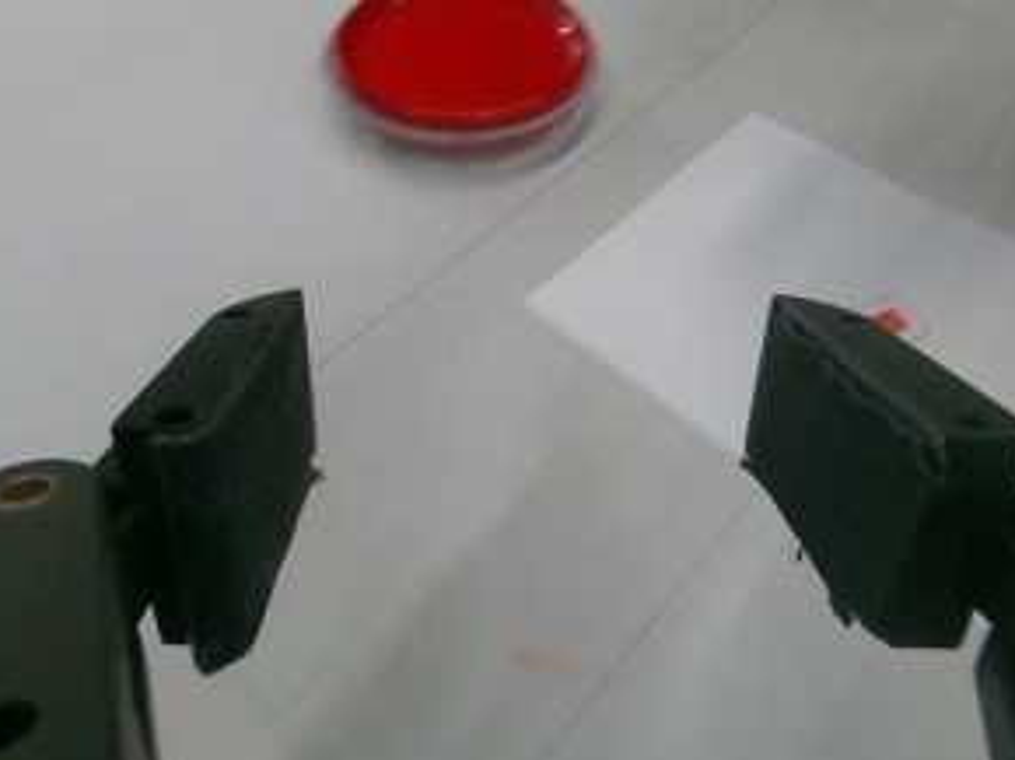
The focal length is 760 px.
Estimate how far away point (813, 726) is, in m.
0.135
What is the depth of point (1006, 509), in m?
0.073
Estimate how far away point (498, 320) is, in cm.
18.5
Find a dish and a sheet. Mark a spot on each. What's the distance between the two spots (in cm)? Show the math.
Dish: pixel (467, 64), depth ≈ 22.1 cm
Sheet: pixel (740, 260), depth ≈ 19.7 cm
Offset in the image plane ≈ 9.5 cm
Depth offset = 22.1 - 19.7 = 2.4 cm
Distance = √(offset in the image plane² + depth offset²) = √(9.5² + 2.4²) = 9.8 cm
